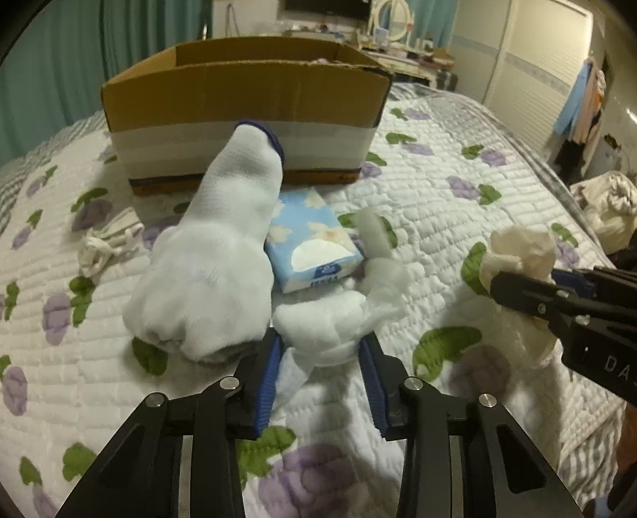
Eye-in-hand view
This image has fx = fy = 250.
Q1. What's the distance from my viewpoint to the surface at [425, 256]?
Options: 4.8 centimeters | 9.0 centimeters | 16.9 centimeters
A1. 16.9 centimeters

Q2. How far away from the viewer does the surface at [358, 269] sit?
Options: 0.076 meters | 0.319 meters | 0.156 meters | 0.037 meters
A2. 0.156 meters

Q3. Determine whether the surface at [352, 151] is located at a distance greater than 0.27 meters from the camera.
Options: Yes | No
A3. No

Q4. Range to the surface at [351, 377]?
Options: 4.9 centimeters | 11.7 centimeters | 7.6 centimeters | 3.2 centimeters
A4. 11.7 centimeters

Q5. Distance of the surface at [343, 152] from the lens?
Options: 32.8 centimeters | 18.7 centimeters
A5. 18.7 centimeters

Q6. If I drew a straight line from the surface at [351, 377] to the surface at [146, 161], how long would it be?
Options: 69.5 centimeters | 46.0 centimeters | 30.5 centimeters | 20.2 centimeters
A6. 20.2 centimeters

